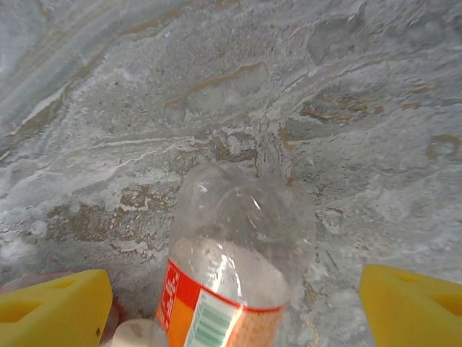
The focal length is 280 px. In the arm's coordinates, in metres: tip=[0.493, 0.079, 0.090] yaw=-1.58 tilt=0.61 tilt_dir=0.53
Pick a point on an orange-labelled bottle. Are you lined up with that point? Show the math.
Orange-labelled bottle: at (238, 264)
Going straight down, the gripper lands at: (247, 269)
Error right in the picture ≈ -0.004 m
Error up in the picture ≈ 0.002 m
Picture right, in the arm's axes = (cos(yaw), sin(yaw)) = (cos(-1.58), sin(-1.58)) = (-0.009, -1.000)
Picture up, in the arm's axes = (-sin(yaw), cos(yaw)) = (1.000, -0.009)
Move = error right * picture right + error up * picture up = -0.004 * (-0.009, -1.000) + 0.002 * (1.000, -0.009) = (0.002, 0.004) m
New position = tip + move = (0.493, 0.079) + (0.002, 0.004) = (0.495, 0.083) m
Distance to move = sqrt(0.002^2 + 0.004^2) = 0.004 m
Lined up (within 0.02 m)? 0.004 < 0.02, so yes
